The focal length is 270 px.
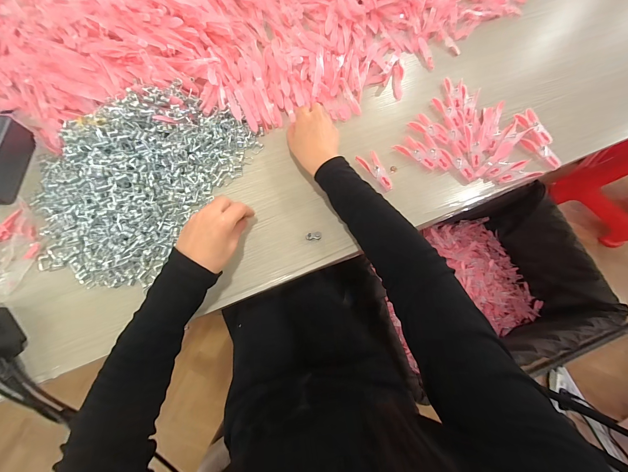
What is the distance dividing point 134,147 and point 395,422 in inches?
19.35

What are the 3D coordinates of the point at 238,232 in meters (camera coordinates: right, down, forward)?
(-0.104, -0.004, 0.363)

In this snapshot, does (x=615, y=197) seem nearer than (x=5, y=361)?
No

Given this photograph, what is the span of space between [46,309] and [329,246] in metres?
0.408

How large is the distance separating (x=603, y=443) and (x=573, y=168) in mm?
1135

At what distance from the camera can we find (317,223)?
0.427 meters

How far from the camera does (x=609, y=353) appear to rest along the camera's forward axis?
1.119m

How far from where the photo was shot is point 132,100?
1.361ft

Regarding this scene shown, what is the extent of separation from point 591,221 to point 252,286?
1603 mm

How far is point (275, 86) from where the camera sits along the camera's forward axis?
480mm

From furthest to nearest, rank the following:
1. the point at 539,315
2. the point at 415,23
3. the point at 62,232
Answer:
the point at 539,315, the point at 415,23, the point at 62,232

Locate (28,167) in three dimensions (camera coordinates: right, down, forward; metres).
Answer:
(-0.460, -0.110, 0.427)

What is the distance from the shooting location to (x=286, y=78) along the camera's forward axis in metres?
0.477

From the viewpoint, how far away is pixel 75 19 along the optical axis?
1.511 ft

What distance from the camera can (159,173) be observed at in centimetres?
40.9

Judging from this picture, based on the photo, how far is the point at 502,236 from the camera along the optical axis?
1.020 metres

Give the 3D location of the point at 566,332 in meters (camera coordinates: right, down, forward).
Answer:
(0.694, 0.266, 0.730)

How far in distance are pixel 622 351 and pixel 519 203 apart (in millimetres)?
838

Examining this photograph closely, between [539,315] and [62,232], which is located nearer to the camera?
[62,232]

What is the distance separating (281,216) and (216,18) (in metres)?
0.389

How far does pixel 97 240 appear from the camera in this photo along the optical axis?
38.4cm

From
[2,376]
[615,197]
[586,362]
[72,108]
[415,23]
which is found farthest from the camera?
[615,197]
